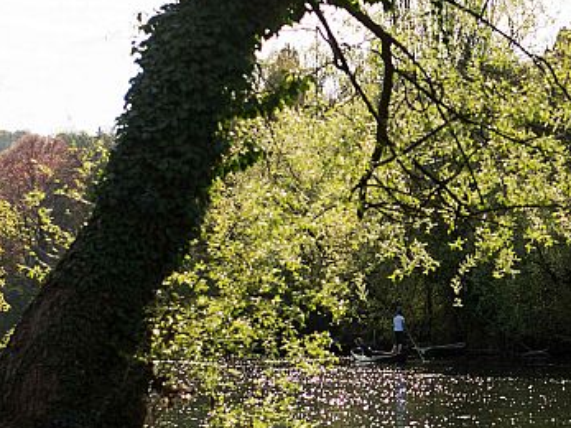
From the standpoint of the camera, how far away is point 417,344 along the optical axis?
4026 centimetres

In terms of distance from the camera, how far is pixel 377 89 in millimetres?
14822

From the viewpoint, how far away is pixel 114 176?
9398 millimetres

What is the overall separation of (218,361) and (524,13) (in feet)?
18.5

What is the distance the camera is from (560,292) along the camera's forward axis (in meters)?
35.4

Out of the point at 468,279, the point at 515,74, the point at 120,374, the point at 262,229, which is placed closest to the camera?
the point at 120,374

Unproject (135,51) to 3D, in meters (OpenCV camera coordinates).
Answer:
(-1.13, -1.22, 9.67)

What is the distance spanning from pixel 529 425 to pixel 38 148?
49.1 metres

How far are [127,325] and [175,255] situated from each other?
67 centimetres

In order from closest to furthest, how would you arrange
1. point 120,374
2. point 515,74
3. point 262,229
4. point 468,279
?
point 120,374
point 262,229
point 515,74
point 468,279

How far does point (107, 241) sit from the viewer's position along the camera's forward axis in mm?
9256

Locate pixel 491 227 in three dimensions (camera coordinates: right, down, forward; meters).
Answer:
(2.04, 0.14, 12.91)

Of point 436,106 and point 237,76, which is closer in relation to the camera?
point 237,76

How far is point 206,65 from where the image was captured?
9395mm

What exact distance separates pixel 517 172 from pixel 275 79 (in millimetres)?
2486

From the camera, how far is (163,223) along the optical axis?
30.9ft

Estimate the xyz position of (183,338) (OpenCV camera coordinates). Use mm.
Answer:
(-800, 975, 10082)

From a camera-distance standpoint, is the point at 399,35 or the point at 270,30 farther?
the point at 399,35

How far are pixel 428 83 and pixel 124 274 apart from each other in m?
4.16

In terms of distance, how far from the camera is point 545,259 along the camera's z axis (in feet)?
113

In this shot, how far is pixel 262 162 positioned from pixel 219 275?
231cm

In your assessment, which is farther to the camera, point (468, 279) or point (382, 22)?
point (468, 279)

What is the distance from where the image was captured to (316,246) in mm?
13179
